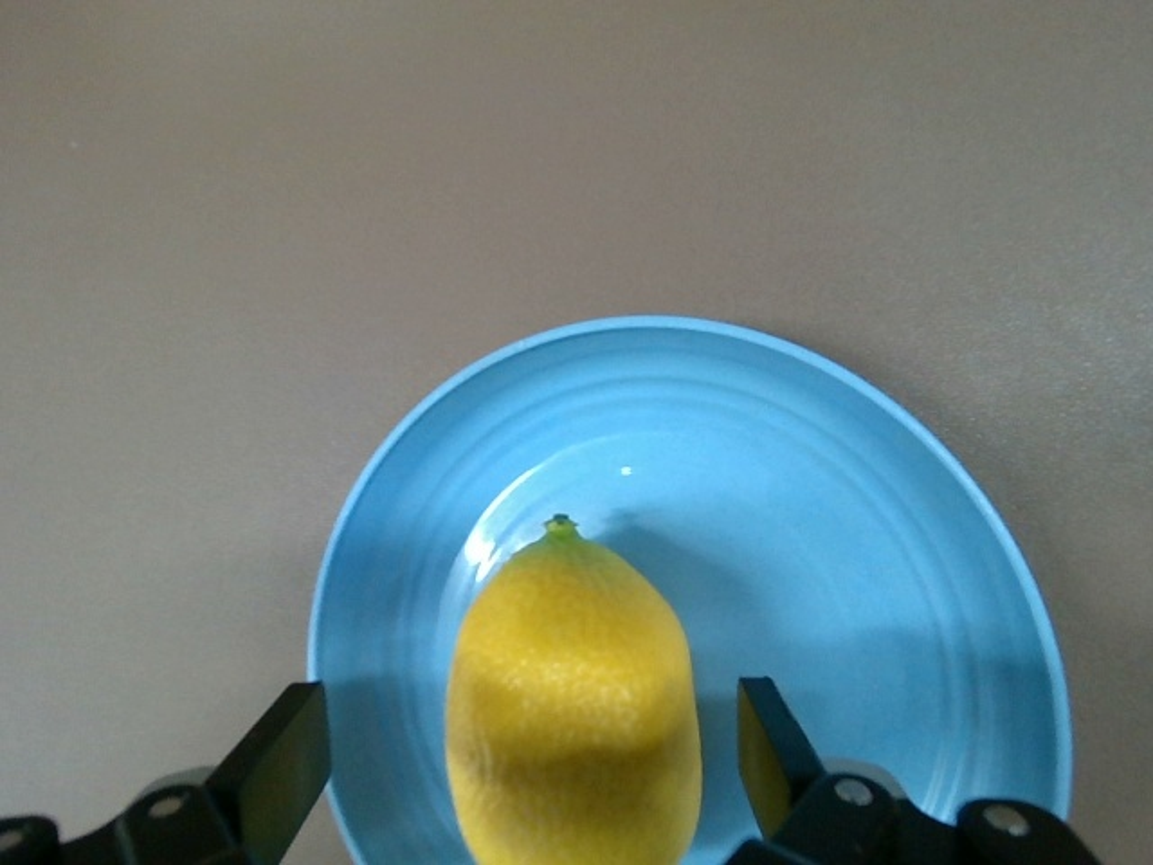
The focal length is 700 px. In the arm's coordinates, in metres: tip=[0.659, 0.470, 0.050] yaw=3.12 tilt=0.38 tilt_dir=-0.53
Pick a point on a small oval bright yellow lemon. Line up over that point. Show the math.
Small oval bright yellow lemon: pixel (573, 734)
Going straight down, the gripper lands at: (535, 689)
Gap right in the image ≈ 0.016 m
Gap up in the image ≈ -0.004 m
Image right, in the arm's axes = (cos(yaw), sin(yaw)) = (cos(3.12), sin(3.12)) = (-1.000, 0.022)
Image up, in the arm's axes = (-sin(yaw), cos(yaw)) = (-0.022, -1.000)
Move = gap right × image right + gap up × image up = 0.016 × (-1.000, 0.022) + (-0.004) × (-0.022, -1.000) = (-0.016, 0.004) m
Goal = tip + move = (0.659, 0.470) + (-0.016, 0.004) = (0.643, 0.474) m
Length of the move = √((-0.016)² + 0.004²) = 0.016 m
Lined up before the move (within 0.02 m)? 0.016 < 0.02, so yes
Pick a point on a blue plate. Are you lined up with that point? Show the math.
Blue plate: pixel (826, 554)
Going straight down, the gripper lands at: (535, 689)
Gap right in the image ≈ 0.066 m
Gap up in the image ≈ 0.028 m
Image right, in the arm's axes = (cos(yaw), sin(yaw)) = (cos(3.12), sin(3.12)) = (-1.000, 0.022)
Image up, in the arm's axes = (-sin(yaw), cos(yaw)) = (-0.022, -1.000)
Move = gap right × image right + gap up × image up = 0.066 × (-1.000, 0.022) + 0.028 × (-0.022, -1.000) = (-0.067, -0.027) m
Goal = tip + move = (0.659, 0.470) + (-0.067, -0.027) = (0.592, 0.443) m
Length of the move = √((-0.067)² + (-0.027)²) = 0.072 m
Lined up (within 0.02 m)? 0.072 ≥ 0.02, so no
